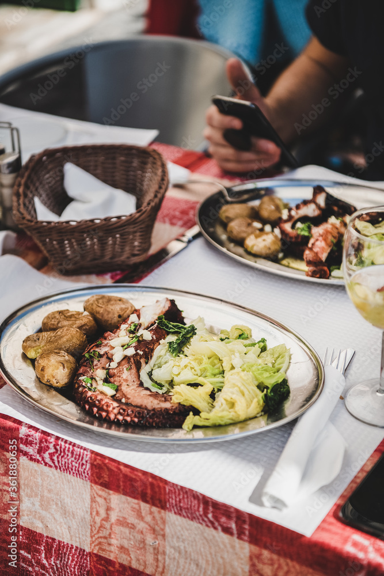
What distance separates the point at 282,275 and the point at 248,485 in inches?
21.7

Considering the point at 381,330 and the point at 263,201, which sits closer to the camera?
the point at 381,330

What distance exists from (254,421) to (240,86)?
132 cm

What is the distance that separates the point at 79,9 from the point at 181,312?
28.0 feet

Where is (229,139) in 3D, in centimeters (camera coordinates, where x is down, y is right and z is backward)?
(-45, 11, -165)

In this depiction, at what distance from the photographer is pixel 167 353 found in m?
0.85

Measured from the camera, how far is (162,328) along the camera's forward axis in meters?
0.90

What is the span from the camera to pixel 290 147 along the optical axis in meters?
2.27

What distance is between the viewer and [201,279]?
3.92ft

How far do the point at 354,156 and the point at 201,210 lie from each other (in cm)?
228

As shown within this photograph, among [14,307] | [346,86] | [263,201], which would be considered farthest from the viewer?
[346,86]

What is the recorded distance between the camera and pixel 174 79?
254cm

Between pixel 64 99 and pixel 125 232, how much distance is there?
480cm

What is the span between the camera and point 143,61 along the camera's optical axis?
8.43ft

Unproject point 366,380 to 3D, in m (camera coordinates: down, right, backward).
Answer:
(0.15, 0.28, -0.88)

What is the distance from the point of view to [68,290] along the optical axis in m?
1.06

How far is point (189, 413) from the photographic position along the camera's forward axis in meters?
0.77

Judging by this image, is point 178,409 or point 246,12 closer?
point 178,409

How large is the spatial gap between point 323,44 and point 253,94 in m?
0.43

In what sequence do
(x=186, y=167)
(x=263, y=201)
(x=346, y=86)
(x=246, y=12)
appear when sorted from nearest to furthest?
(x=263, y=201)
(x=186, y=167)
(x=346, y=86)
(x=246, y=12)

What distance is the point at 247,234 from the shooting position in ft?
4.18

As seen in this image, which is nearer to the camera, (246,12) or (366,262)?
(366,262)

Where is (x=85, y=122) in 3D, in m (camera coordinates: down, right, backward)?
(-0.61, -0.39, -2.03)
